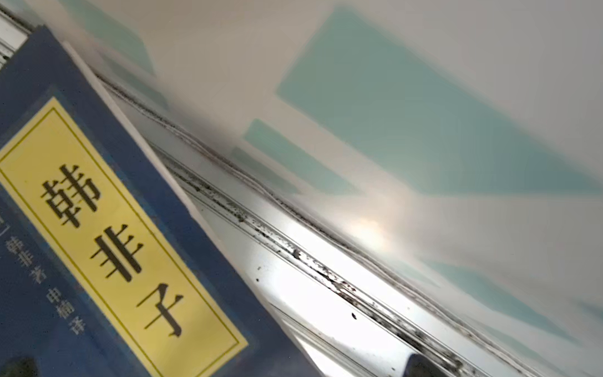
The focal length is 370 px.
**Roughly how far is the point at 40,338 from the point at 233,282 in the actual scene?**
62 millimetres

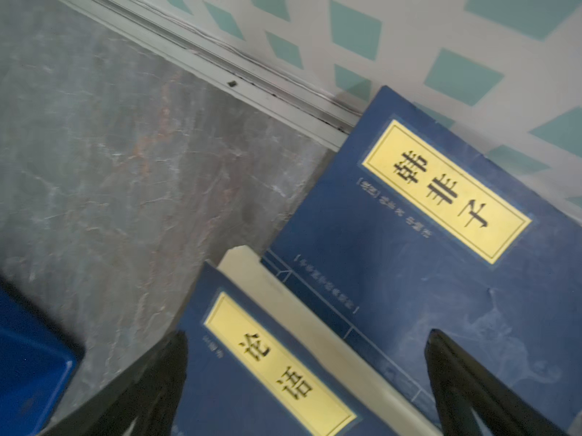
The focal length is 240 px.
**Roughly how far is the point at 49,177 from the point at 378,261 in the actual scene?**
266 millimetres

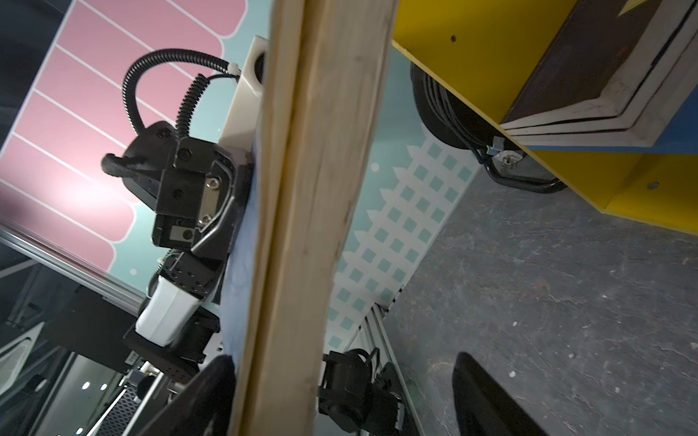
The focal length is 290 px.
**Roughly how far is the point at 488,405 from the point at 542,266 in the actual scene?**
402 millimetres

